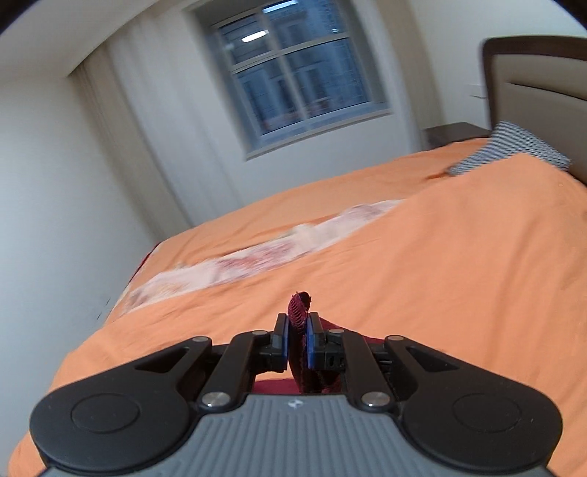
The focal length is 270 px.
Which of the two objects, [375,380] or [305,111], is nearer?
[375,380]

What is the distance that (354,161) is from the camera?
2.433 metres

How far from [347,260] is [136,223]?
8.557 feet

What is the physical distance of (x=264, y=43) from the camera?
2.369 m

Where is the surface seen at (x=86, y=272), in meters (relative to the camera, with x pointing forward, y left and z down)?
(1.723, 1.672, 0.111)

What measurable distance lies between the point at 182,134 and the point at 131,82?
82.8cm

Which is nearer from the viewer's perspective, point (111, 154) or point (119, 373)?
point (119, 373)

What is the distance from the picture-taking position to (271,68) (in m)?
2.556

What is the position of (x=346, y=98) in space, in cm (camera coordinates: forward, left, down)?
(279.2, -60.0, -187.5)

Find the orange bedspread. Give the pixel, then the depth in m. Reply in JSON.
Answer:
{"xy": [440, 275], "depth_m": 0.450}

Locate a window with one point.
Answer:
[297, 77]

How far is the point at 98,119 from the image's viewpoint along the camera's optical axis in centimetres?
198.9

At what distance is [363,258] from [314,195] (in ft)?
2.153

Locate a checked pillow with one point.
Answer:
[514,150]

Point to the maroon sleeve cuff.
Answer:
[299,306]

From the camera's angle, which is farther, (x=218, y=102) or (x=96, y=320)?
(x=218, y=102)

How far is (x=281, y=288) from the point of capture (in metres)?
0.605

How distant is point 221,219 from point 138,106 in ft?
5.986

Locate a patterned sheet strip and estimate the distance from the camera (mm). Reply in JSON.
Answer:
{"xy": [257, 253], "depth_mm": 754}

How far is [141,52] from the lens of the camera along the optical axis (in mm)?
1735

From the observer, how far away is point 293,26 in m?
2.259

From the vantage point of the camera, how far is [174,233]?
272.0cm
